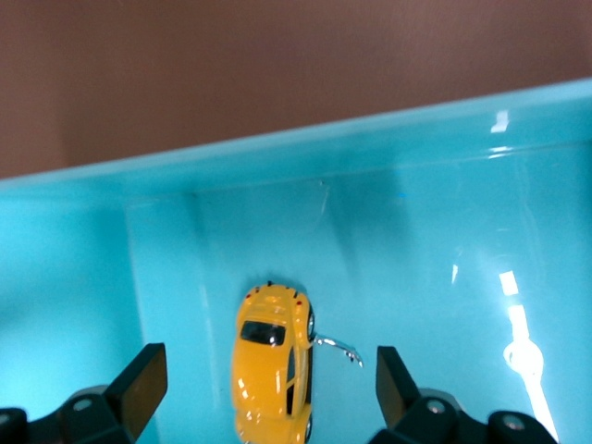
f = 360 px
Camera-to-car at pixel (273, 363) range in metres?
0.206 m
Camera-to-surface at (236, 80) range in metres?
0.226 m
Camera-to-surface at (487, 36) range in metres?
0.181 m
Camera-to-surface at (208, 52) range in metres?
0.229 m
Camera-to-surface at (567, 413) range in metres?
0.191 m
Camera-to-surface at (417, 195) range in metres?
0.199 m
